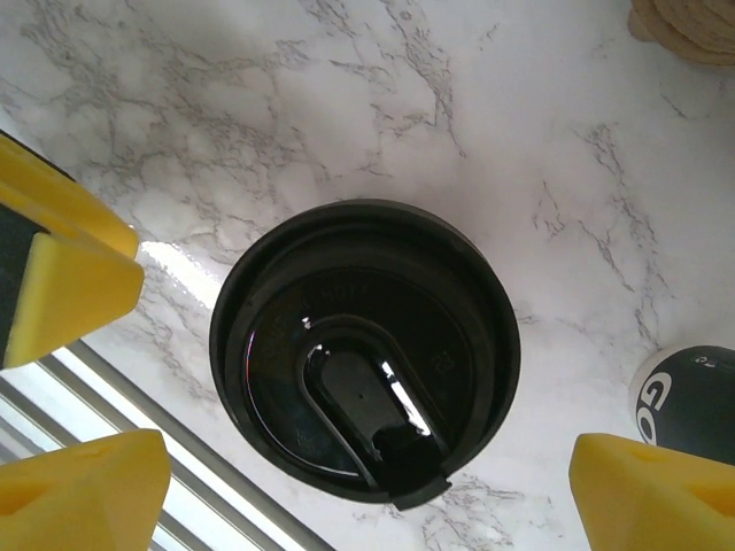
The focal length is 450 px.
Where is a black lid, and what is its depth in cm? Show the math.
Position in the image: (365, 347)
Endpoints: (251, 246), (480, 449)
Size in the image = sqrt((480 - 251)^2 + (449 - 246)^2) = 306 px
True size ≈ 8.2 cm
Distance from the camera = focal length * true size / size in the image = 450 * 8.2 / 306 = 12.1 cm
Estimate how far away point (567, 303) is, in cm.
23.6
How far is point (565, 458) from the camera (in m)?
0.249
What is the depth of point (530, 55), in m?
0.217
